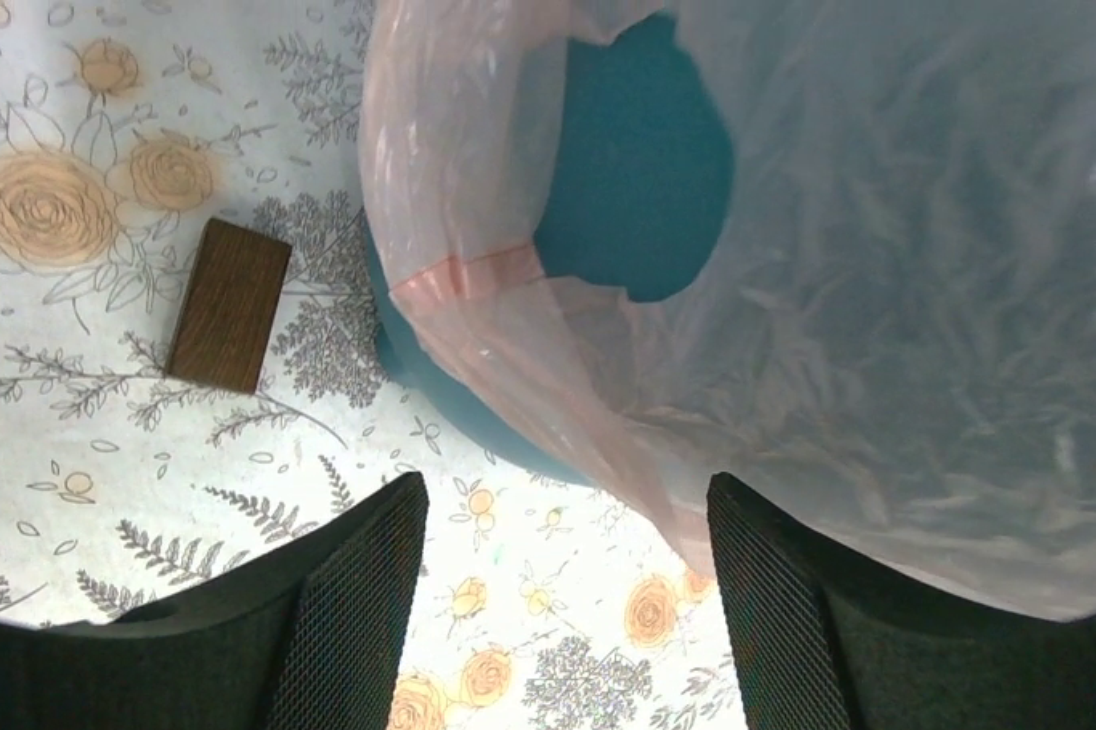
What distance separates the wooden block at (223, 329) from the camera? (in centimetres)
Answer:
about 24.8 cm
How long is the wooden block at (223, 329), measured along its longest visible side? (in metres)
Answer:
about 0.059 m
